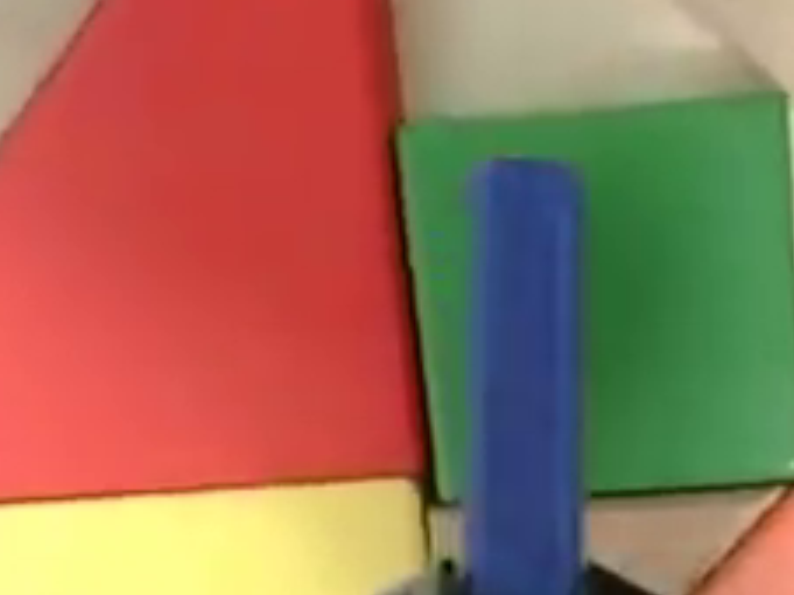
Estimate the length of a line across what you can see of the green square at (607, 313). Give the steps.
True span ≈ 3.6 cm
Opposite edges: (592, 108), (622, 499)
Span in the image = √((622 - 592)² + (499 - 108)²) = 392 px
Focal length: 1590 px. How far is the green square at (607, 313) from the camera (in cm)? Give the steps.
Depth = focal length × true span / span in the image = 1590 × 3.6 / 392 = 14.6 cm
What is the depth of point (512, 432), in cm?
13.0
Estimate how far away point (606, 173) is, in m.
0.140
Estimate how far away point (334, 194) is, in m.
0.142
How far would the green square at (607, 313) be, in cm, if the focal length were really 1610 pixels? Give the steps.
Depth = focal length × true span / span in the image = 1610 × 3.6 / 392 = 14.8 cm
